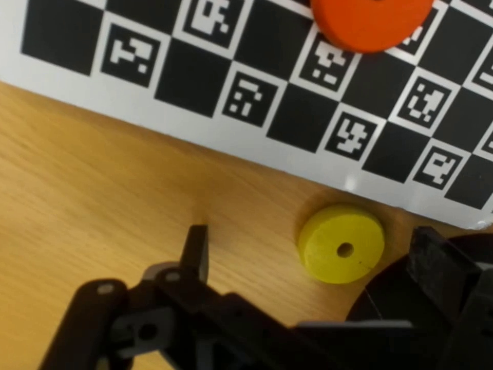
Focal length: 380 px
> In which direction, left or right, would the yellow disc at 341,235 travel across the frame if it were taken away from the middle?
Right
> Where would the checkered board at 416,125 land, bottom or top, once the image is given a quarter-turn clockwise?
Bottom
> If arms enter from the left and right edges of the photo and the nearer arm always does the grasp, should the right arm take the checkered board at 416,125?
Yes
